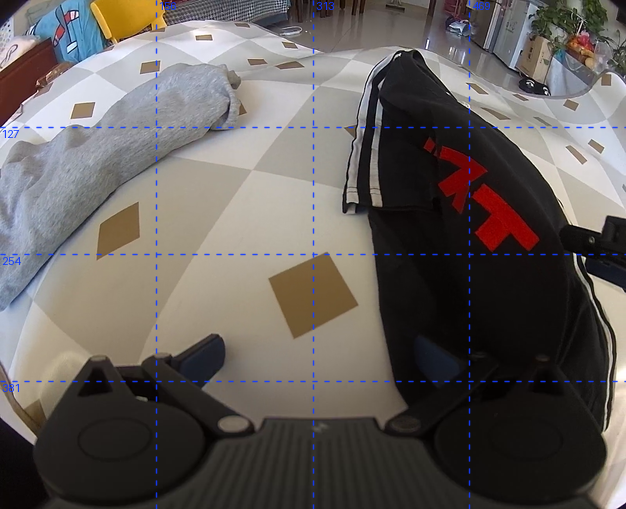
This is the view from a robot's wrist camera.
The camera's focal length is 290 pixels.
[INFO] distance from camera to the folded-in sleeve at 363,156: 22 cm
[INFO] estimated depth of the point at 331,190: 23 cm
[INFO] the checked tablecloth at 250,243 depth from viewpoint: 19 cm
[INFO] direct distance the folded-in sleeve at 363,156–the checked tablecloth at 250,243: 11 cm
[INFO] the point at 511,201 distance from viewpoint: 12 cm
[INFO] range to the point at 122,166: 21 cm
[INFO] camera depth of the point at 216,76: 25 cm
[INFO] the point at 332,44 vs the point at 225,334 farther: the point at 332,44
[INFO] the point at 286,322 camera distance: 16 cm
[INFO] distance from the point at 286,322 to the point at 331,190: 11 cm
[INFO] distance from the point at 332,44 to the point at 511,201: 172 cm
